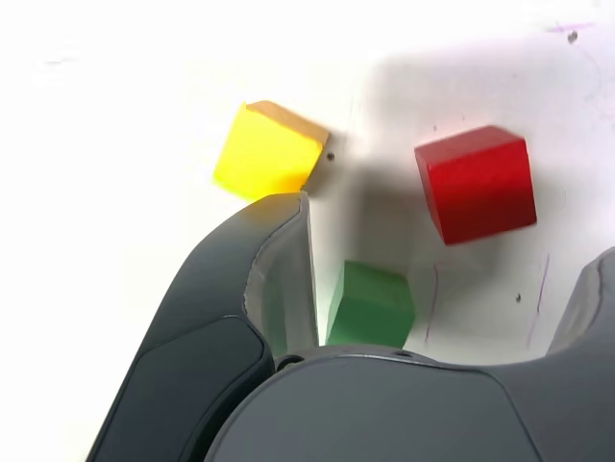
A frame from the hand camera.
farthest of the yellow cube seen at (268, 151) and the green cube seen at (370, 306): the green cube
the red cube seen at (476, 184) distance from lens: 6.4 in
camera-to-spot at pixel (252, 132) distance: 6.5 in
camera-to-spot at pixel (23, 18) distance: 7.7 in
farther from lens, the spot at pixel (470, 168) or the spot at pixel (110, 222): the spot at pixel (110, 222)
